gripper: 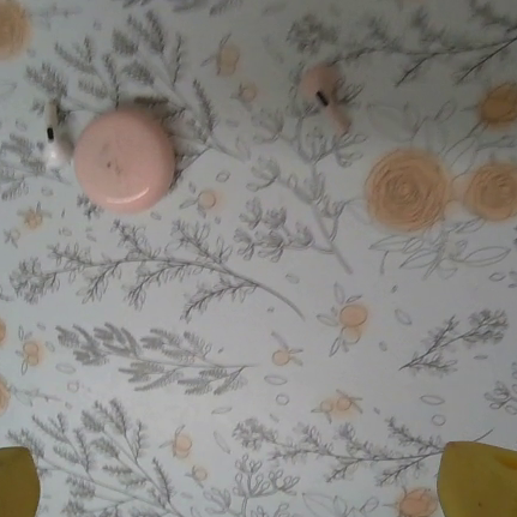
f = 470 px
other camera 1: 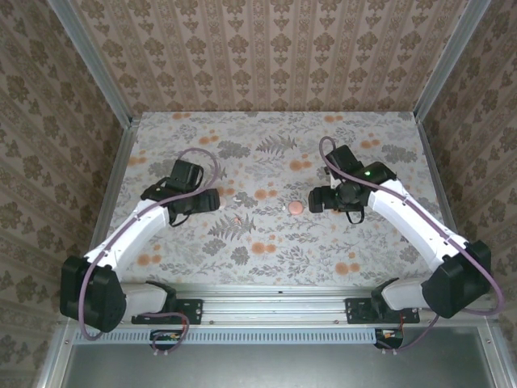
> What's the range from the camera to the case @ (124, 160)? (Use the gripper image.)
About 219 mm from the camera.
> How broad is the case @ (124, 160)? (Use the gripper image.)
The case @ (124, 160): about 50 mm.
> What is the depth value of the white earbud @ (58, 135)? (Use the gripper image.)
That's 234 mm.
